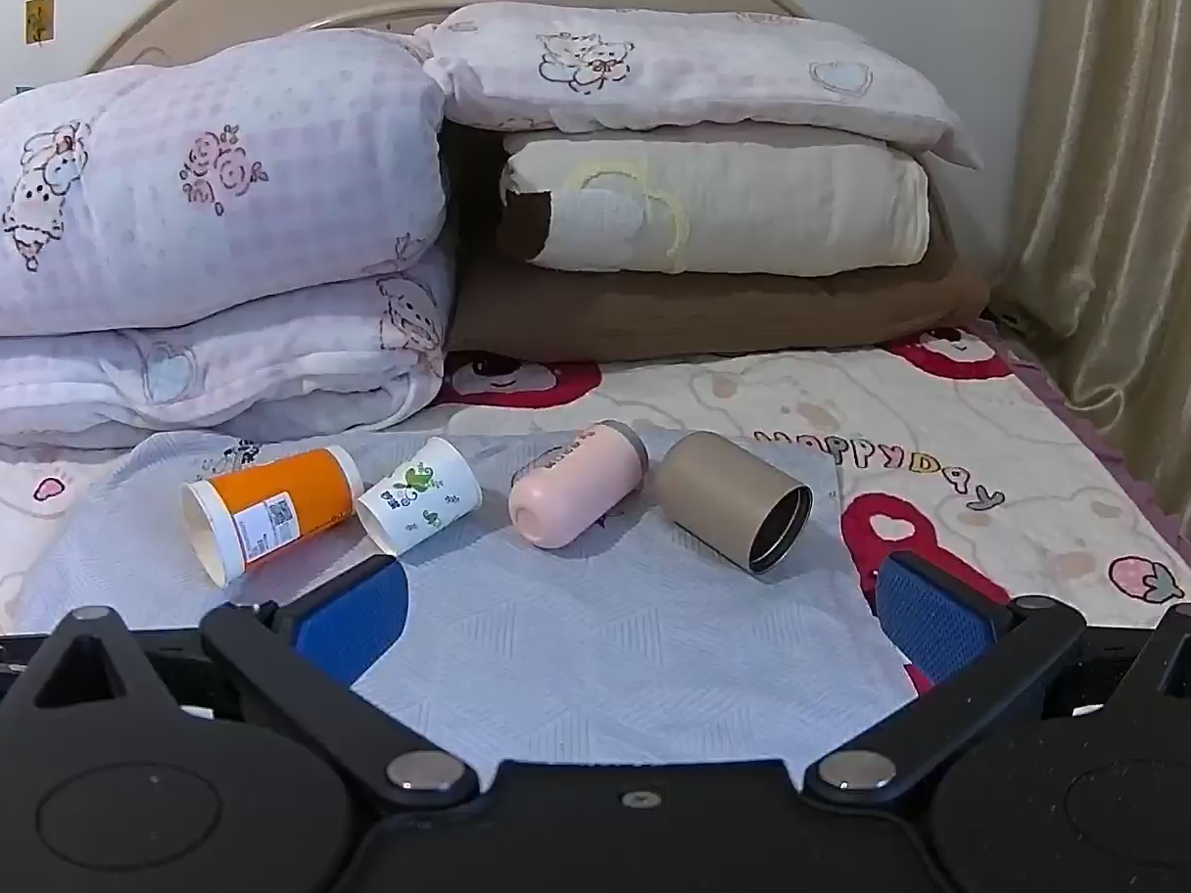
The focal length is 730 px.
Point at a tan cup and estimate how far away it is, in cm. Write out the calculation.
Pixel: (738, 503)
Edges: (664, 458), (794, 540)
Apparent span = sqrt((794 - 664)**2 + (540 - 458)**2) = 154 px
True span ~ 11.7 cm
Distance = focal length * true span / apparent span = 730 * 11.7 / 154 = 55.5 cm
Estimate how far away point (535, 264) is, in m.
0.761
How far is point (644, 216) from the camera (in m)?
0.724
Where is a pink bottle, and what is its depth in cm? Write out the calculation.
Pixel: (569, 491)
Edges: (517, 532), (637, 433)
Apparent span = sqrt((637 - 517)**2 + (532 - 433)**2) = 156 px
True span ~ 12.3 cm
Distance = focal length * true span / apparent span = 730 * 12.3 / 156 = 57.6 cm
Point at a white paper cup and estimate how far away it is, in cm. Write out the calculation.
Pixel: (433, 491)
Edges: (398, 468), (437, 531)
Apparent span = sqrt((437 - 398)**2 + (531 - 468)**2) = 74 px
True span ~ 5.5 cm
Distance = focal length * true span / apparent span = 730 * 5.5 / 74 = 54.3 cm
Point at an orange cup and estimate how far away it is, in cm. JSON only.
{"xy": [243, 517], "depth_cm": 45.1}
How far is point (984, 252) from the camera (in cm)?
137.8
